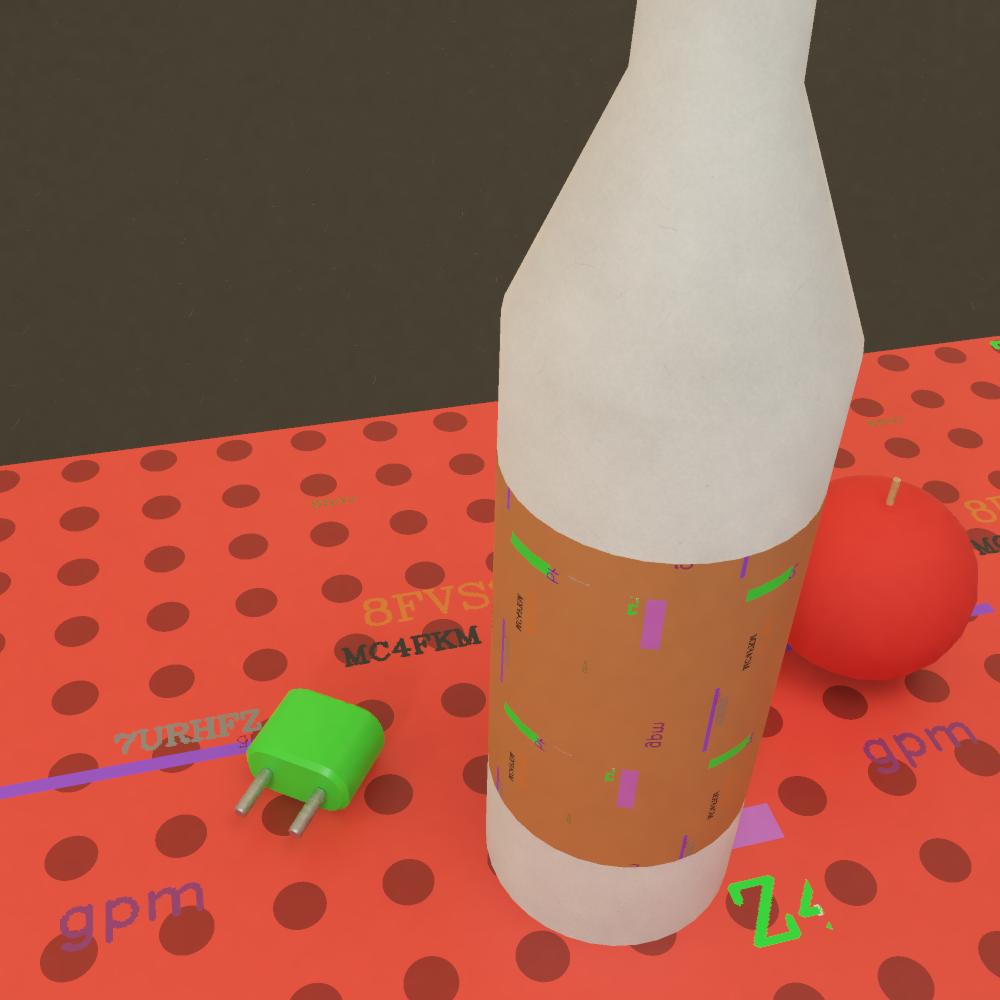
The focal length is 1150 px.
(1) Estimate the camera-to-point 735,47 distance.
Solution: 0.193 meters
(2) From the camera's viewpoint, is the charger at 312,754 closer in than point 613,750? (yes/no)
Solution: no
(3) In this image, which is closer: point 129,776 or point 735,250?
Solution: point 735,250
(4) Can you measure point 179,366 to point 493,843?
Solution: 1.997 meters
